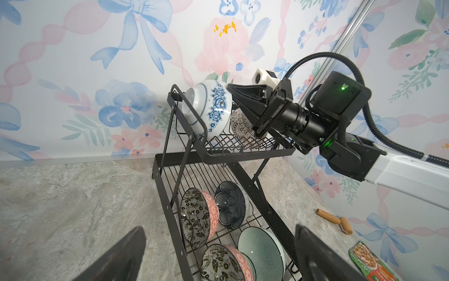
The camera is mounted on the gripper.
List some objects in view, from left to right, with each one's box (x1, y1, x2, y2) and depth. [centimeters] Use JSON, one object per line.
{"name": "brown patterned bowl", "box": [180, 188, 218, 249], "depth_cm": 37.8}
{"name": "blue and white bowl", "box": [181, 80, 232, 141], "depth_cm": 27.2}
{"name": "brown patterned bowl", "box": [200, 244, 255, 281], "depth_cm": 32.6}
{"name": "green ribbed bowl", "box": [238, 227, 285, 281], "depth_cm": 35.0}
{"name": "wooden handle utensil", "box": [315, 209, 353, 235], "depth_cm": 61.4}
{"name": "green food package", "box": [348, 241, 399, 281], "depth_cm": 52.5}

